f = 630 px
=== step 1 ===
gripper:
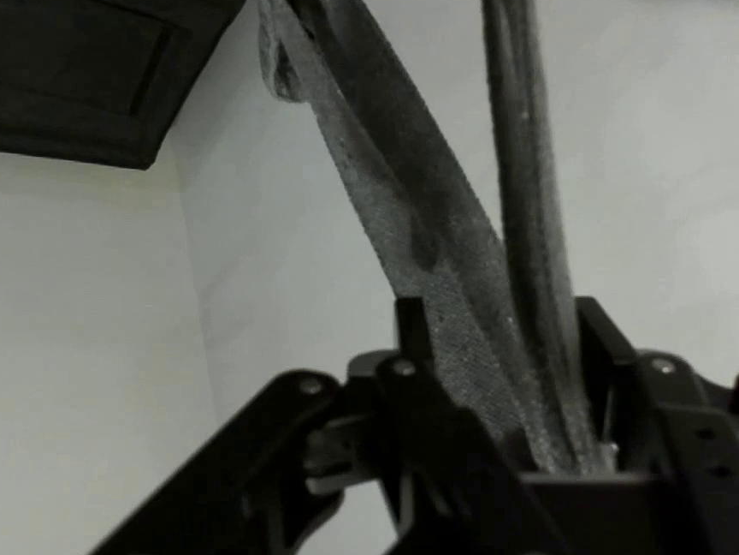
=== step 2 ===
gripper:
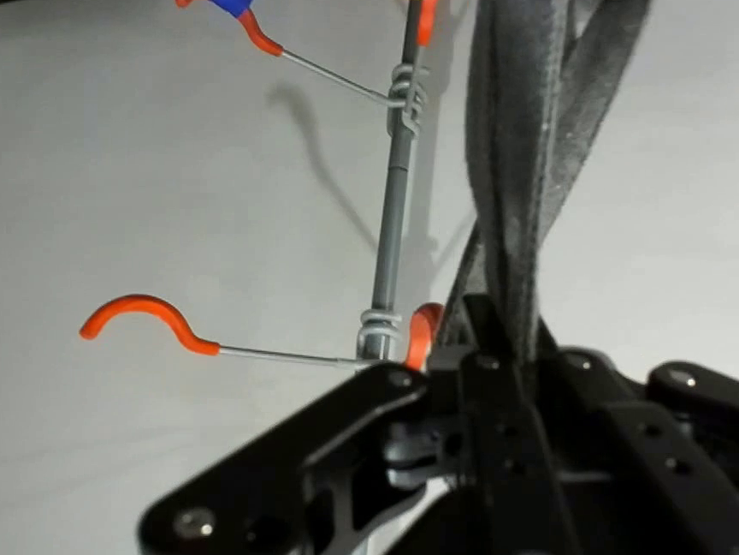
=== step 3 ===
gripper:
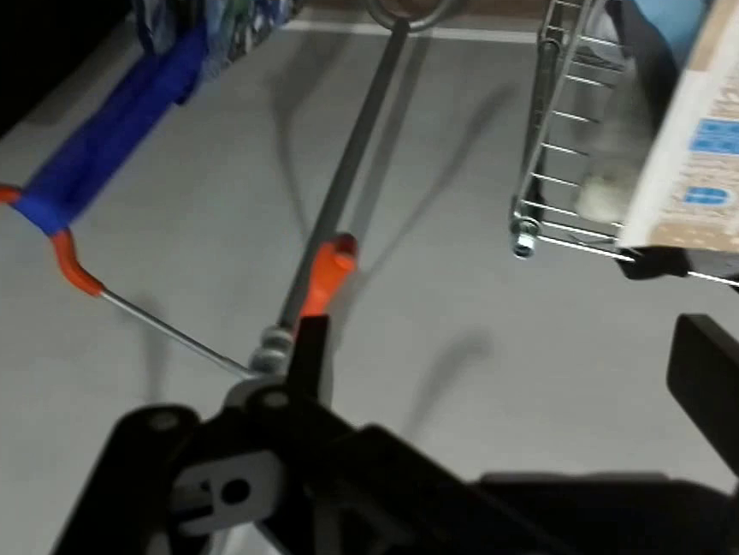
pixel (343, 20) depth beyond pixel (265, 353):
32.0 in
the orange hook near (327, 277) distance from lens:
17.3 in
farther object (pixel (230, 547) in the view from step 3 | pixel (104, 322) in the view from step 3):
pixel (104, 322) in the view from step 3
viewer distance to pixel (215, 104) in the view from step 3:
51.9 in
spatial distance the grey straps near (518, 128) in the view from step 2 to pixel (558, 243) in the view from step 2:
31.2 in
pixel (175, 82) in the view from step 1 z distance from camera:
42.0 in
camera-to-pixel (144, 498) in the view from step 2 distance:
37.0 in
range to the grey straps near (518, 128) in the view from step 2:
5.3 in
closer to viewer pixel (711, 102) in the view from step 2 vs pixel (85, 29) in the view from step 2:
pixel (711, 102) in the view from step 2
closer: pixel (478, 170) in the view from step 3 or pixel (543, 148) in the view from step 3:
pixel (543, 148) in the view from step 3
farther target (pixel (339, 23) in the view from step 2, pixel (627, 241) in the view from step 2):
pixel (339, 23) in the view from step 2
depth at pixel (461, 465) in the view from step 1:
3.6 in
